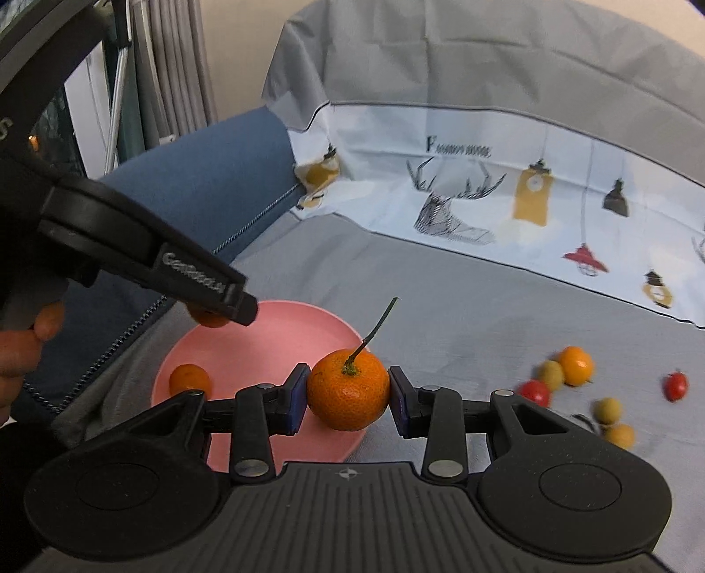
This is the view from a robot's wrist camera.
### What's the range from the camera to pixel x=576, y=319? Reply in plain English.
Pixel x=576, y=319 is at a depth of 13.0 inches.

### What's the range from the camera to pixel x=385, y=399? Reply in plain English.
Pixel x=385, y=399 is at a depth of 4.8 inches.

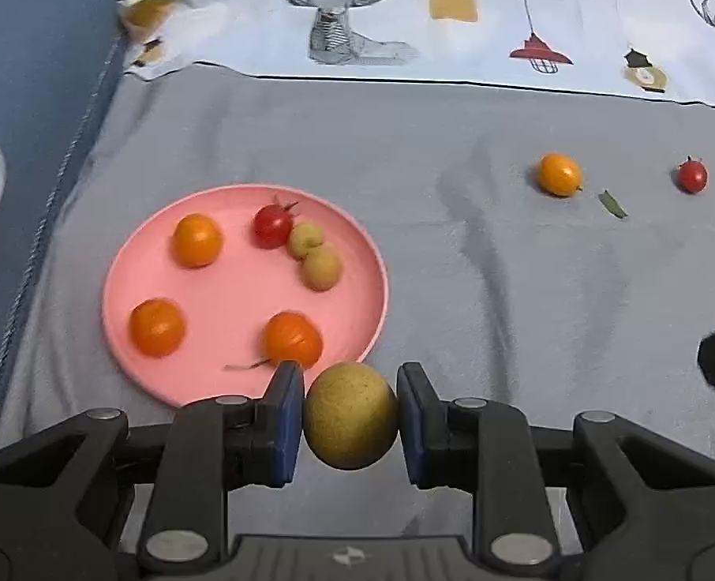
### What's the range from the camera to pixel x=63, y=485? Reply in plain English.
Pixel x=63, y=485 is at a depth of 2.8 inches.

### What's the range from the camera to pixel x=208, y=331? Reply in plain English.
Pixel x=208, y=331 is at a depth of 15.9 inches.

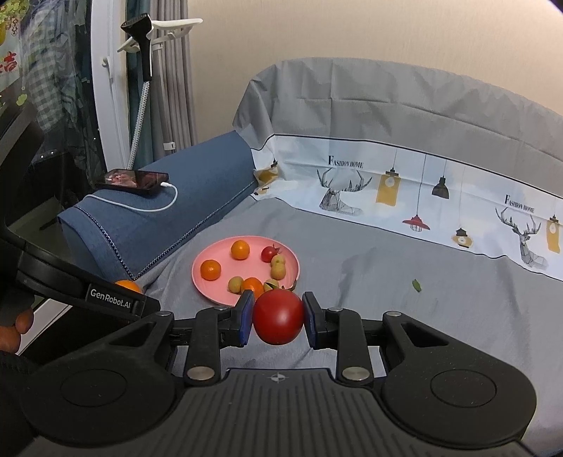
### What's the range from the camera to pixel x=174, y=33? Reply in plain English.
Pixel x=174, y=33 is at a depth of 25.6 inches.

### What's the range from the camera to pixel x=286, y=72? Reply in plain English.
Pixel x=286, y=72 is at a depth of 29.5 inches.

